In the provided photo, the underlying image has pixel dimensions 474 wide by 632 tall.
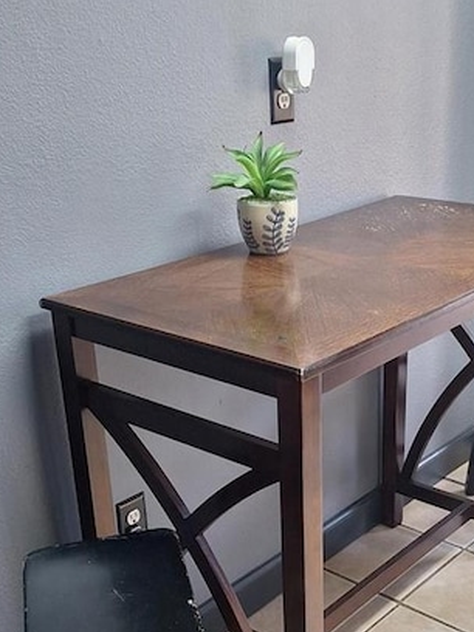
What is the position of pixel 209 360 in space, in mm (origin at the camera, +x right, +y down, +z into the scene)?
(-38, 65, 1235)

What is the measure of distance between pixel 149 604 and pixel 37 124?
0.77m

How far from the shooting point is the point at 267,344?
1.21m

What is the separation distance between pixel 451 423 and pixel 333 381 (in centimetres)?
153

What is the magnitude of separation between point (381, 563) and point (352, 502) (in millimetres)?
188

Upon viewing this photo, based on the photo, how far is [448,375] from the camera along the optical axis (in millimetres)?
2523

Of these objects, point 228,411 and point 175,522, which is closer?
point 175,522

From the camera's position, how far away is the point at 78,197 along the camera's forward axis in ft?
4.99

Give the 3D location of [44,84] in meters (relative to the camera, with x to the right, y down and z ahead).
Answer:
(-0.30, -0.36, 1.44)

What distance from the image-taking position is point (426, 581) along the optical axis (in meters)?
2.10

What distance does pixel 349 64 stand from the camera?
1.99 metres

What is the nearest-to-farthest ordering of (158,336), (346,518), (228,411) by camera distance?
(158,336) < (228,411) < (346,518)

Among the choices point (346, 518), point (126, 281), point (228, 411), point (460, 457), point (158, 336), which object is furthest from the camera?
point (460, 457)

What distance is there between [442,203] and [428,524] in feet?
2.96

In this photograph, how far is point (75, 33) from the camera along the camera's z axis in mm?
1467

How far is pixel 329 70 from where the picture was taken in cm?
195

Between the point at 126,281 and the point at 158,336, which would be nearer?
the point at 158,336

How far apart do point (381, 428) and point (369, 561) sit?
1.18ft

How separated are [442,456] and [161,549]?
1.50m

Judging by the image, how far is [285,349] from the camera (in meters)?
1.19

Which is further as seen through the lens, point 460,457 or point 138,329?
point 460,457

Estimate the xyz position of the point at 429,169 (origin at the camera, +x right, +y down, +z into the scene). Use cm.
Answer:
(51, -38, 229)

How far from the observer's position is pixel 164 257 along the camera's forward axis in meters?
1.68
